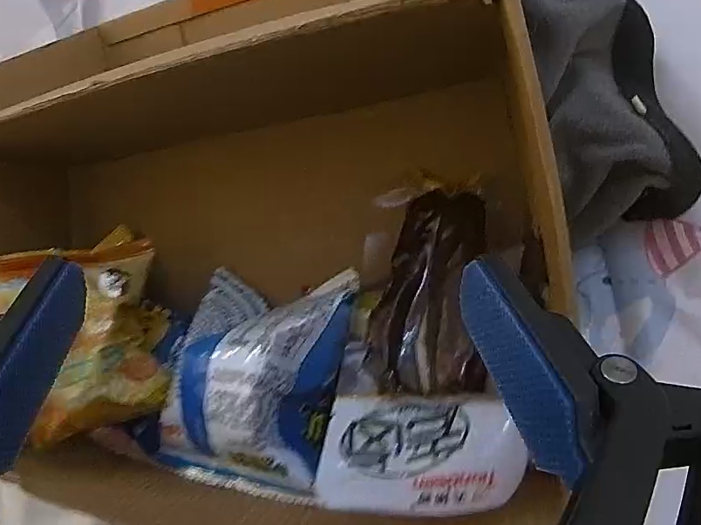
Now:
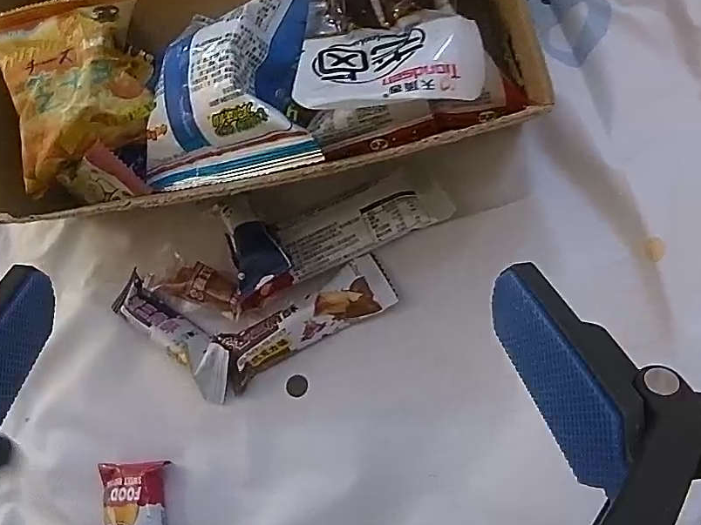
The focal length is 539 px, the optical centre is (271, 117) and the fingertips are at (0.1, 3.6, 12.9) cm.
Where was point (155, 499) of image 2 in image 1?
out of view
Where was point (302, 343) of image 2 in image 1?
out of view
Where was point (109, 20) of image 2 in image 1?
[120, 292]
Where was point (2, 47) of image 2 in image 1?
[1, 297]
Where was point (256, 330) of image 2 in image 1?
out of view
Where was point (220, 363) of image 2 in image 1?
out of view
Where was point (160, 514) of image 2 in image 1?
out of view
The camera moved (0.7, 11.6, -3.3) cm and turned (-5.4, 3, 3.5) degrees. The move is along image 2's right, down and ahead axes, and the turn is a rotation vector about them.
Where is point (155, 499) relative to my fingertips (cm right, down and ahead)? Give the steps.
Match in image 1: out of view, so can't triangulate
Depth by eye ≈ 20.4 cm
Right of the camera ≈ -5.5 cm
Down from the camera ≈ 18.2 cm
Offset = (right, down, depth) - fingertips = (-5.5, 18.2, 20.4) - (0.1, 3.6, 12.9) = (-5.6, 14.6, 7.5) cm
Between the fingers? no
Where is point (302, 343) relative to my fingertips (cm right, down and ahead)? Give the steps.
Match in image 1: out of view, so can't triangulate
Depth by eye ≈ 22.8 cm
Right of the camera ≈ 1.4 cm
Down from the camera ≈ 10.3 cm
Offset = (right, down, depth) - fingertips = (1.4, 10.3, 22.8) - (0.1, 3.6, 12.9) = (1.3, 6.7, 9.9) cm
Between the fingers? no
